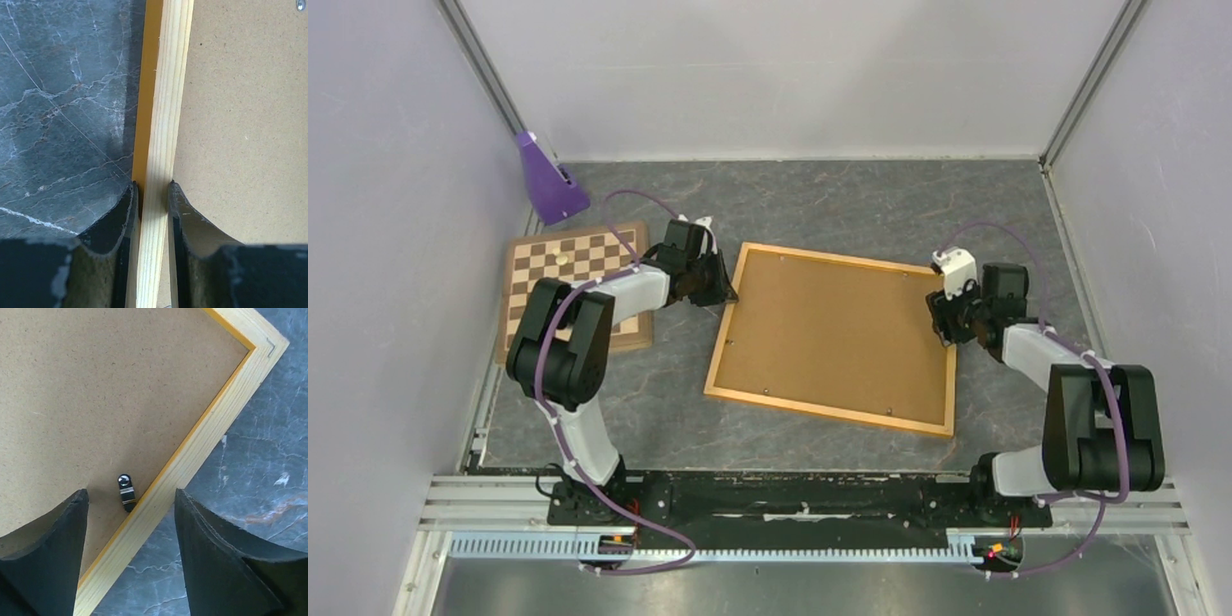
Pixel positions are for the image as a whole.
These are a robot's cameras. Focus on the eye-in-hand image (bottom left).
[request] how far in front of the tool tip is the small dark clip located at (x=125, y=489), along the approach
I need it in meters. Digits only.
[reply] 0.01
